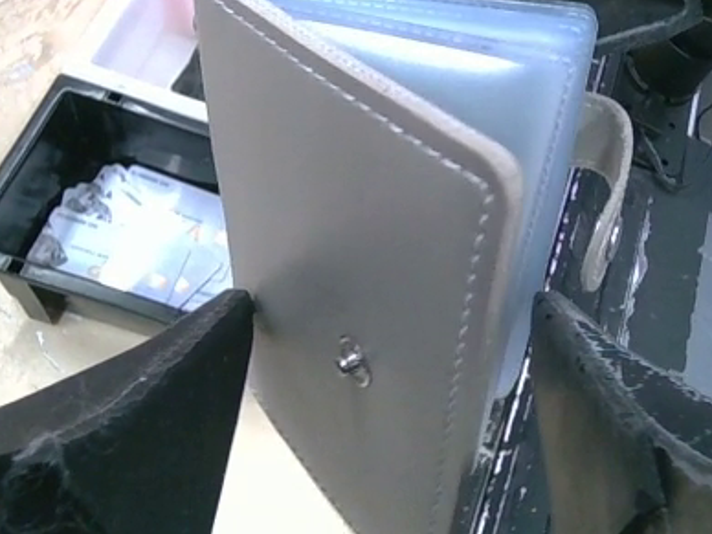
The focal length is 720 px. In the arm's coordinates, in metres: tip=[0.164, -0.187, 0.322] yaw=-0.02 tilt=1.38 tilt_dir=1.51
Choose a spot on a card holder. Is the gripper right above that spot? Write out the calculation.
Card holder: at (400, 131)
Going straight down, the gripper lands at: (393, 307)
Offset right in the image: about -0.010 m
Offset up in the image: about 0.002 m
Image right, in the arm's axes = (cos(yaw), sin(yaw)) = (cos(-0.02), sin(-0.02)) = (1.000, -0.020)
Image up, in the arm's axes = (-sin(yaw), cos(yaw)) = (0.020, 1.000)
Move = offset right * image right + offset up * image up = -0.010 * (1.000, -0.020) + 0.002 * (0.020, 1.000) = (-0.010, 0.002) m
New position = tip + move = (0.164, -0.187) + (-0.010, 0.002) = (0.154, -0.185) m
Distance to move = sqrt((-0.010)^2 + 0.002^2) = 0.010 m
Lined up (within 0.02 m)? 0.010 < 0.02, so yes
